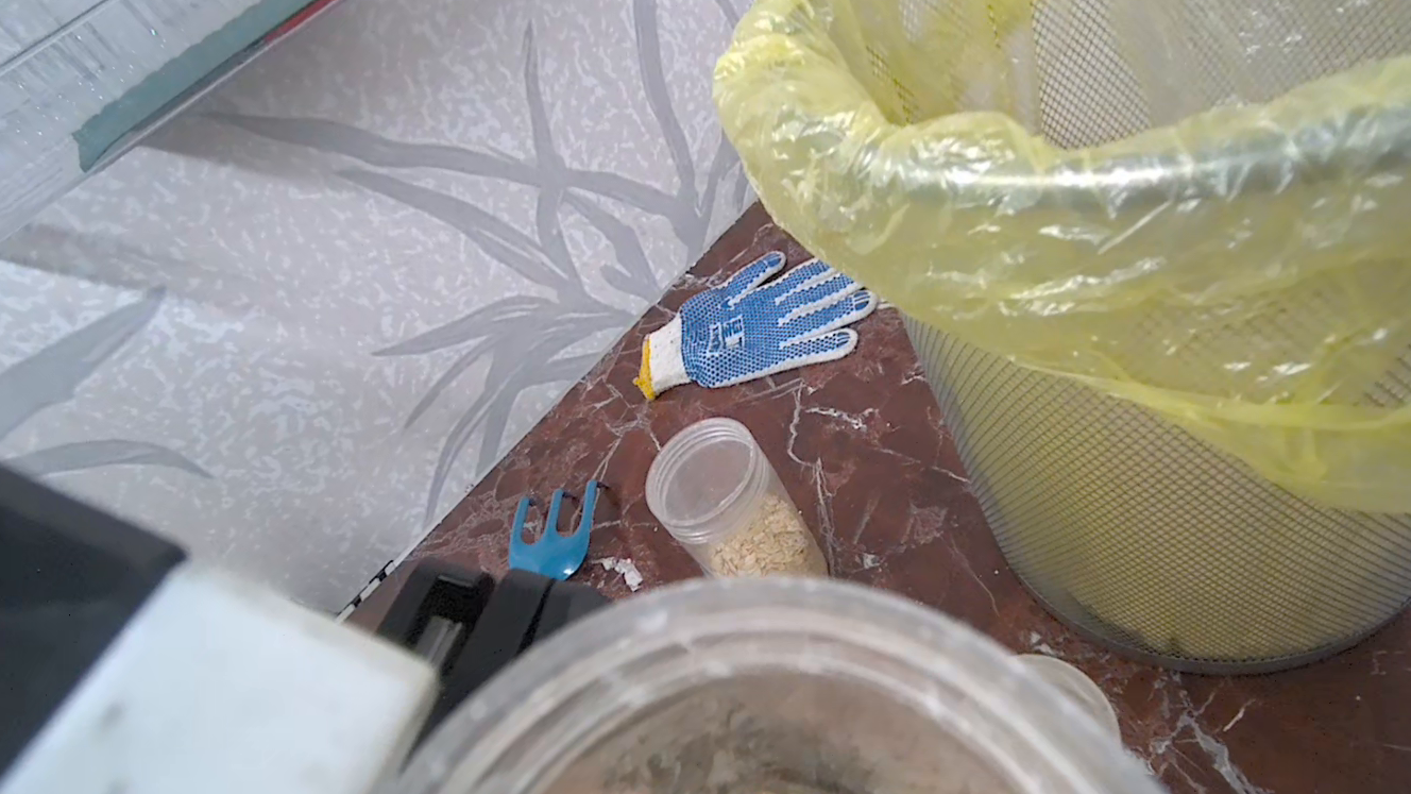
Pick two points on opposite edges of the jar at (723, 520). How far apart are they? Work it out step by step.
Physical span ≈ 6.0 cm
Edges: (683, 546), (781, 485)
Apparent span = √((781 − 683)² + (546 − 485)²) = 115 px
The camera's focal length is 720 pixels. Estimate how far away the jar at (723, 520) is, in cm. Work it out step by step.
Depth = focal length × physical span ÷ apparent span = 720 × 6.0 ÷ 115 = 37.6 cm
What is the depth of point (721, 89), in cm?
22.4
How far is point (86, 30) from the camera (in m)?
0.453
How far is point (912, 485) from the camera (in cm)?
46.8
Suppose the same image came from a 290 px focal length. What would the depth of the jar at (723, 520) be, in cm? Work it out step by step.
Depth = focal length × physical span ÷ apparent span = 290 × 6.0 ÷ 115 = 15.1 cm
